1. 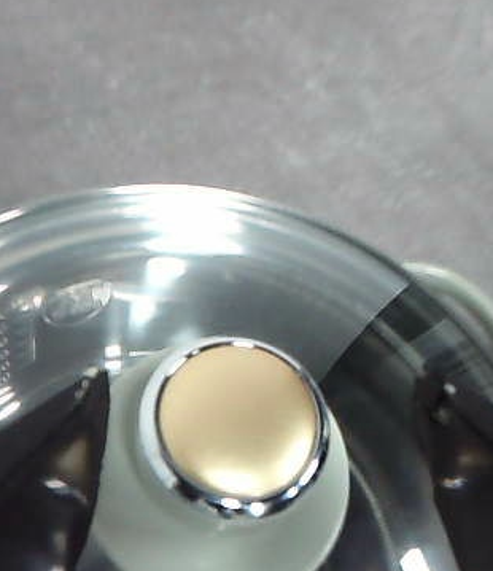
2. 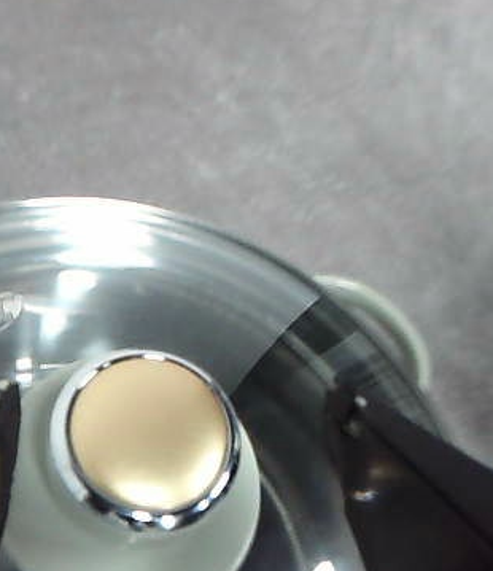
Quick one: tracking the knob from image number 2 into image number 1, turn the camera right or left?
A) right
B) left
A)
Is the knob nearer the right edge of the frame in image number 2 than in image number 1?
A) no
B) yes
A)
